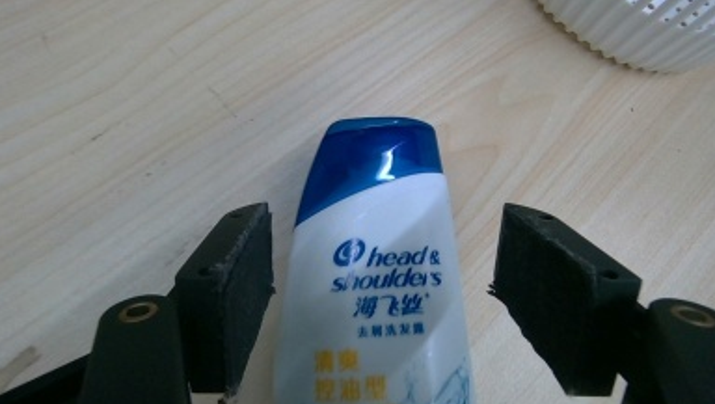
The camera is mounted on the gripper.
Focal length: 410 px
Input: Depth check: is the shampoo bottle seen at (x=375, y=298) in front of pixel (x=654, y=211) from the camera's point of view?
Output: Yes.
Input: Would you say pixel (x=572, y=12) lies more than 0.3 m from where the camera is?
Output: No.
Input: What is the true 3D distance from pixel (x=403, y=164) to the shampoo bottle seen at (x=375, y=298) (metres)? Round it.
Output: 0.04 m.
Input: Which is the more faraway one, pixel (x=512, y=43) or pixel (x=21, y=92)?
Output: Pixel (x=512, y=43).
